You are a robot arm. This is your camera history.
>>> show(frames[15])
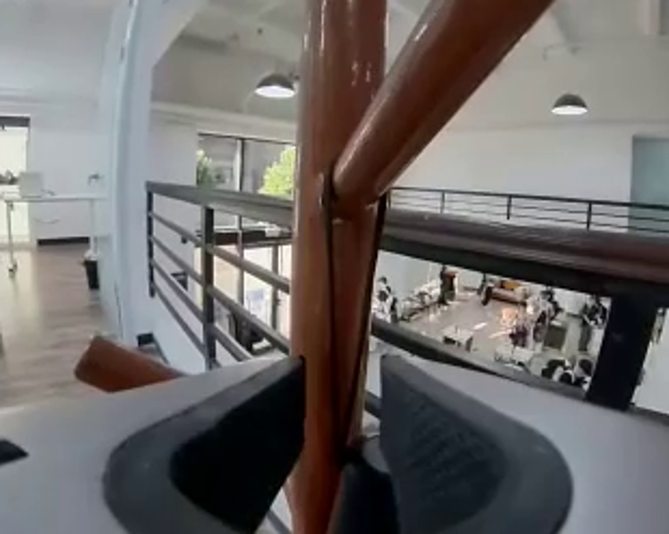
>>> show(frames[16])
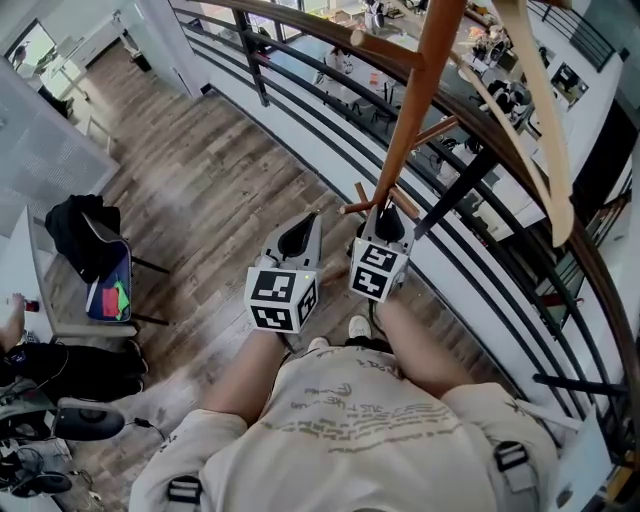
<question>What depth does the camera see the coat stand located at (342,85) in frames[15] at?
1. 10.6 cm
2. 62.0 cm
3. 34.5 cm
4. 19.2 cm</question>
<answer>1.</answer>
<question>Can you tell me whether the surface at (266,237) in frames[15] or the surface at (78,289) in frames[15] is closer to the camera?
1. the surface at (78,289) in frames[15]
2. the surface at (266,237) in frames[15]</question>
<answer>1.</answer>
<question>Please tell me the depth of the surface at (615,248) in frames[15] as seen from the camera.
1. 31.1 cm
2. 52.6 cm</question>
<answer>1.</answer>
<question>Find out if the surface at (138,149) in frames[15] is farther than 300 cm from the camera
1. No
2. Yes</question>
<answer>1.</answer>
